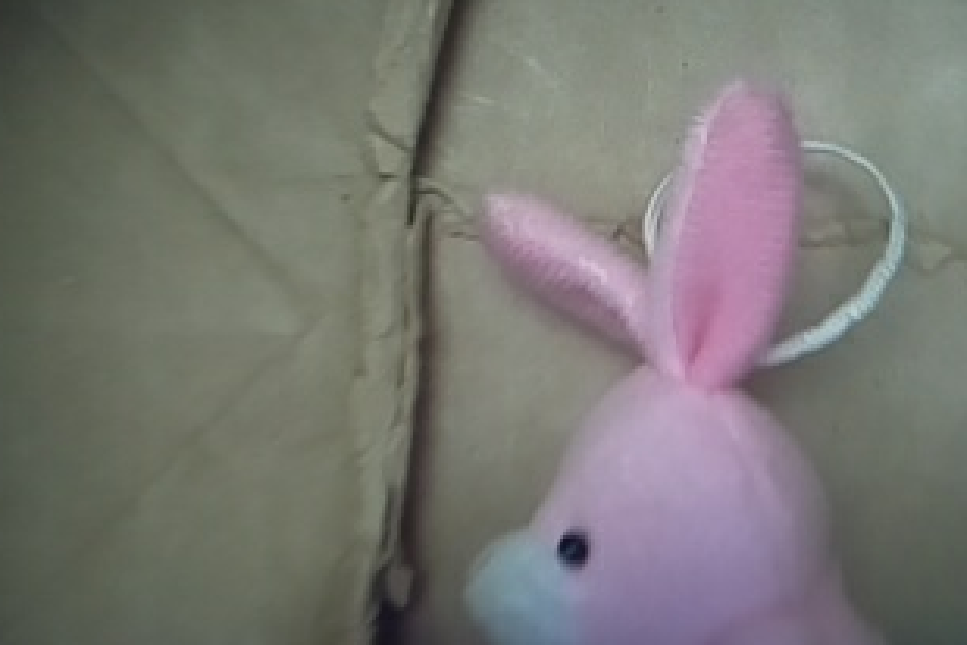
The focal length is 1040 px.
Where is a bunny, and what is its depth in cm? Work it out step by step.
Pixel: (671, 599)
Edge pixels: (489, 636), (837, 571)
Apparent size = √((837 − 489)² + (636 − 571)²) = 354 px
Actual size ≈ 3.8 cm
Depth = focal length × actual size / apparent size = 1040 × 3.8 / 354 = 11.2 cm
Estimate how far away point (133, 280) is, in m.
0.136
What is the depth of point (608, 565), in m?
0.109
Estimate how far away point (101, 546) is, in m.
0.138
